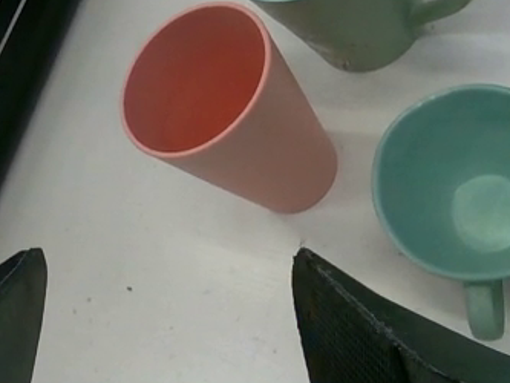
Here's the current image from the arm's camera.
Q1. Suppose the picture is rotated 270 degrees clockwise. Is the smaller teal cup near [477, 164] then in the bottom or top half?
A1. Top

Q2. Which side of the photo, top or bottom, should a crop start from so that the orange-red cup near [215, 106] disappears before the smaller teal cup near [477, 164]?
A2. Top

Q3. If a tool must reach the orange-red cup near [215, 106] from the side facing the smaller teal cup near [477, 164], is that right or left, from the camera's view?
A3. Right

